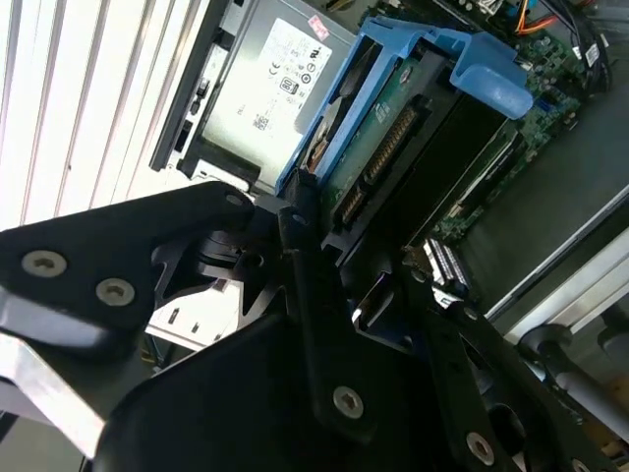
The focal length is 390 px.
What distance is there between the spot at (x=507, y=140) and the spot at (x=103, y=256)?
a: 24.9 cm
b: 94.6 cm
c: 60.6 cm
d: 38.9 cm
d
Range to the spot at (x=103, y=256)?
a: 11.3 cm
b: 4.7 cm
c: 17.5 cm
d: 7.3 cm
d
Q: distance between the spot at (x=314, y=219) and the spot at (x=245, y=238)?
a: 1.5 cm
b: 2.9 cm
b
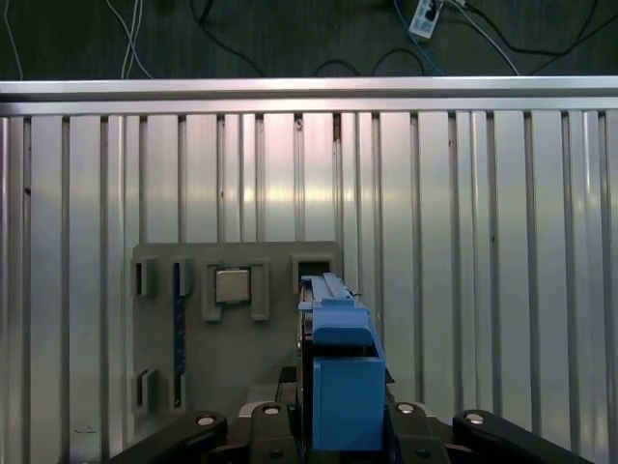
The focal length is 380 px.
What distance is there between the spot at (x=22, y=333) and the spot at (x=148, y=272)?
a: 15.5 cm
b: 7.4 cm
a
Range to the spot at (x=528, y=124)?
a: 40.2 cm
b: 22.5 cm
a
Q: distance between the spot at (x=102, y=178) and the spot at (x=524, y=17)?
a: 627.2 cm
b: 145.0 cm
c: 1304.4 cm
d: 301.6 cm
b
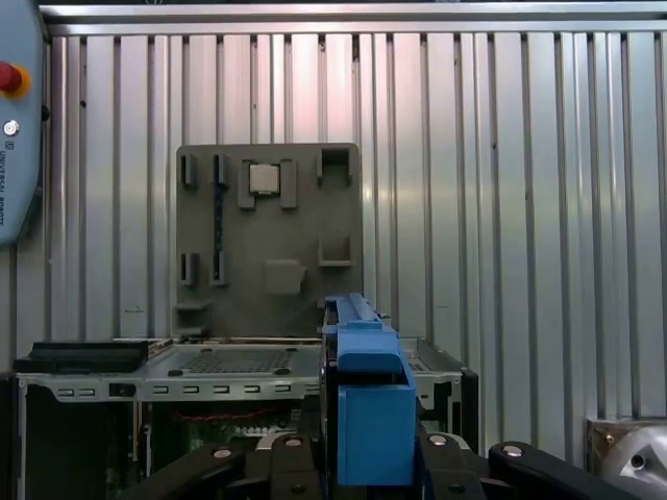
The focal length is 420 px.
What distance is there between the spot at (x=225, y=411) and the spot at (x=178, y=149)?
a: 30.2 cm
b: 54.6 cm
a
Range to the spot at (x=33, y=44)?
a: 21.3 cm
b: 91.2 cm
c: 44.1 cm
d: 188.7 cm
c
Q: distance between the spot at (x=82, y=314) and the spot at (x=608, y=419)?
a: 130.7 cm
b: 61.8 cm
b
